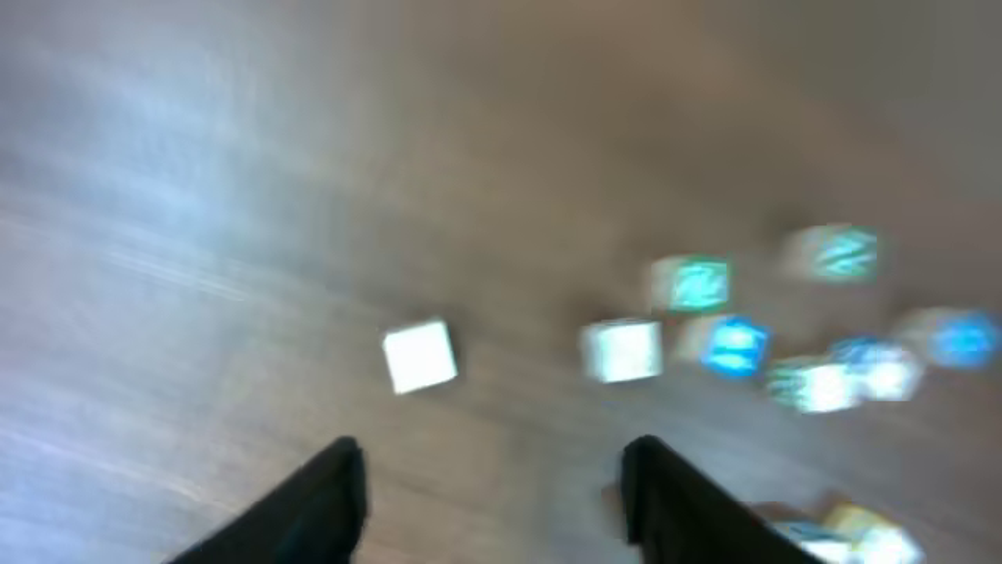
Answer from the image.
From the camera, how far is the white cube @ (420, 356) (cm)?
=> Around 27.7 centimetres.
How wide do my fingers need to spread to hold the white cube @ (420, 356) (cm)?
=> Close to 3.6 centimetres.
